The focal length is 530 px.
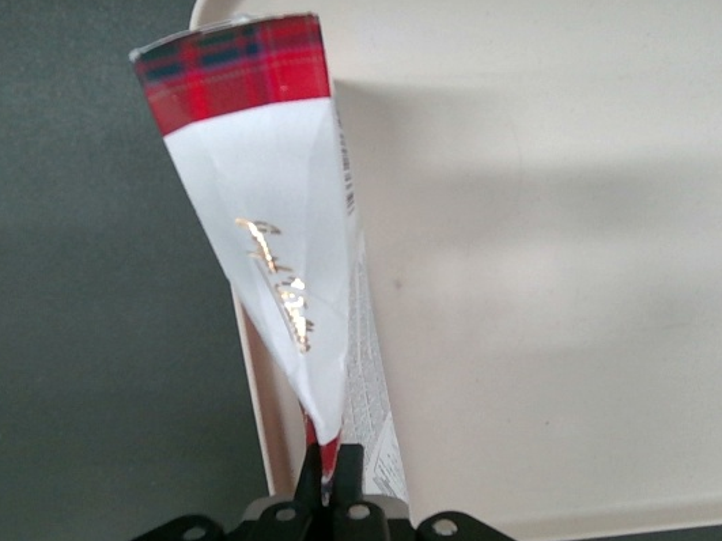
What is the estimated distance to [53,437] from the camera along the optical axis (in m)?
0.249

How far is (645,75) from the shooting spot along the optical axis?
0.211m

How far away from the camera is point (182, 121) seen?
13.0 centimetres

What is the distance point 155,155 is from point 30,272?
0.252 ft

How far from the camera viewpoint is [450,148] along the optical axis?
0.217m

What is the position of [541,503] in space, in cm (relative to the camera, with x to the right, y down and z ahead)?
(9.2, 11.8, 25.9)

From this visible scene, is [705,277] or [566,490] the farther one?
[566,490]

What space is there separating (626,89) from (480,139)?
0.061 m

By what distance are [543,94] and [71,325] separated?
0.735 ft

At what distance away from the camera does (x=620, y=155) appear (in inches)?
8.59

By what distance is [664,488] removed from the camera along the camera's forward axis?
0.846 feet

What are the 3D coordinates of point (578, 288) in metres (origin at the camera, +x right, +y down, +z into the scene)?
(0.096, 0.008, 0.232)

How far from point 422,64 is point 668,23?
0.316 feet

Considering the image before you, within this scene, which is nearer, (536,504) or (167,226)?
(167,226)

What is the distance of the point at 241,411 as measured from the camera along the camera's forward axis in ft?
0.810

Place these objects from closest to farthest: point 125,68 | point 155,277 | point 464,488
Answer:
point 125,68 → point 155,277 → point 464,488

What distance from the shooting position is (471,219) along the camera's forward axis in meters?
0.224

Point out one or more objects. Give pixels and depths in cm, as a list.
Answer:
- red cookie box (269, 197): 13.2 cm
- cream-white tray (583, 239): 22.6 cm
